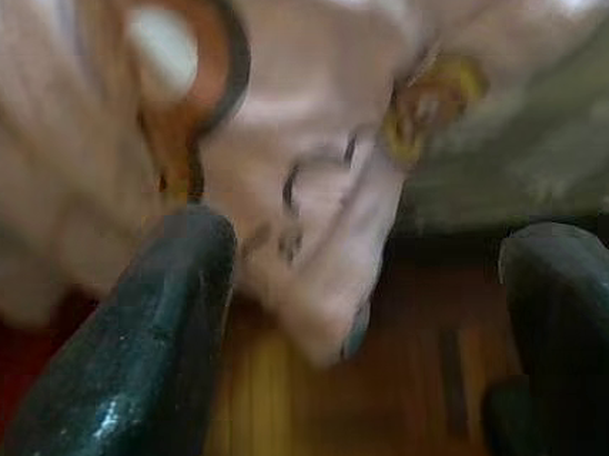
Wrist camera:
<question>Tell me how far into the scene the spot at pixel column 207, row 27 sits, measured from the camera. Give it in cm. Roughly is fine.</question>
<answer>Approx. 26 cm</answer>
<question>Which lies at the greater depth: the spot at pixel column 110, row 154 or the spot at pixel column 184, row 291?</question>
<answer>The spot at pixel column 110, row 154</answer>
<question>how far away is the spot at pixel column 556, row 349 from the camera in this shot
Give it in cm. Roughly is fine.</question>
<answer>Approx. 8 cm</answer>
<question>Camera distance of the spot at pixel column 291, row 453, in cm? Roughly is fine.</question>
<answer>Approx. 68 cm</answer>
